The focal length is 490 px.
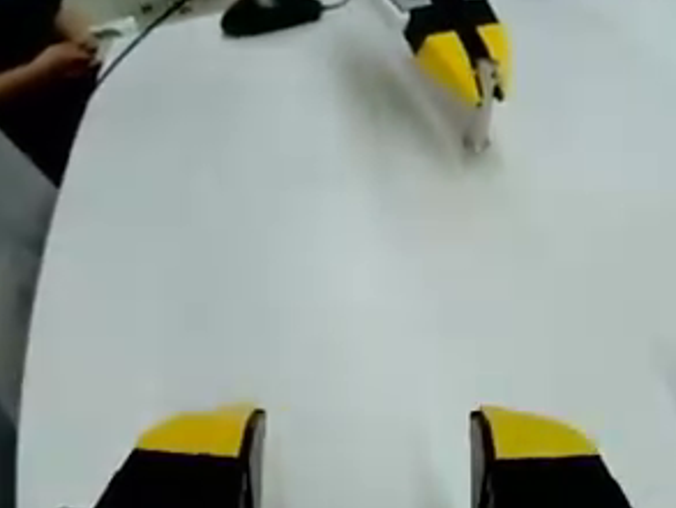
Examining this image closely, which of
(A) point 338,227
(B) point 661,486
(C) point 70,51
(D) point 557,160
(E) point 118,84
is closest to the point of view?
(B) point 661,486

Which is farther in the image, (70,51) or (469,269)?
(70,51)

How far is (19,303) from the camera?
270 mm

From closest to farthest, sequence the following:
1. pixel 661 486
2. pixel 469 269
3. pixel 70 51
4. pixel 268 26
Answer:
pixel 661 486
pixel 469 269
pixel 268 26
pixel 70 51

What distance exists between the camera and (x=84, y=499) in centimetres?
18.1

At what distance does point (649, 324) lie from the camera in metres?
0.221

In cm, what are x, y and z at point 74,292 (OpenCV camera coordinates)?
(-15.5, 2.6, 26.0)

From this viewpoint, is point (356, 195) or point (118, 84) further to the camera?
point (118, 84)

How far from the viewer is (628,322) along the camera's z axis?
0.224 m

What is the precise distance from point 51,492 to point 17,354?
0.109m

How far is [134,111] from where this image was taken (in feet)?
1.265

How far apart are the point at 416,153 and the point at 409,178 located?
0.027m

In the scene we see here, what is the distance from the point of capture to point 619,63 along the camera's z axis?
40.3 centimetres

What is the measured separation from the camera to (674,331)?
0.215 m

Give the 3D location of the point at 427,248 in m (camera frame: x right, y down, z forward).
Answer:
(0.050, -0.003, 0.268)

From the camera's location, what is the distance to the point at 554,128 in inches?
13.17

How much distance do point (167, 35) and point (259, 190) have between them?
1.014ft

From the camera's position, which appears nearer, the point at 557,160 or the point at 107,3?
the point at 557,160

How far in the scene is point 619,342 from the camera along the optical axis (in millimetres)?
217

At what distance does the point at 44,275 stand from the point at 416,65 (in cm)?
34.0

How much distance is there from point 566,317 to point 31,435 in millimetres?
277

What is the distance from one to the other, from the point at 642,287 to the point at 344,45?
13.44 inches

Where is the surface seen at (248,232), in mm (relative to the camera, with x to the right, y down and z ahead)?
(-53, -12, 285)
